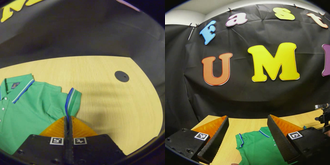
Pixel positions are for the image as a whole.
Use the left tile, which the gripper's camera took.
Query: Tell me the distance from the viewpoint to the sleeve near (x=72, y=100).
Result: 0.172 meters, roughly.
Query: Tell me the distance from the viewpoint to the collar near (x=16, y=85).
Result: 0.195 meters, roughly.
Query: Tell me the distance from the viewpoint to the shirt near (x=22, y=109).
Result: 0.145 meters, roughly.
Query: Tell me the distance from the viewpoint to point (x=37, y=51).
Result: 0.295 meters, roughly.
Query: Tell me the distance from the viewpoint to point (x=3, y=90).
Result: 0.165 meters, roughly.
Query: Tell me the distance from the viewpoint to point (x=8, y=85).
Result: 0.193 meters, roughly.
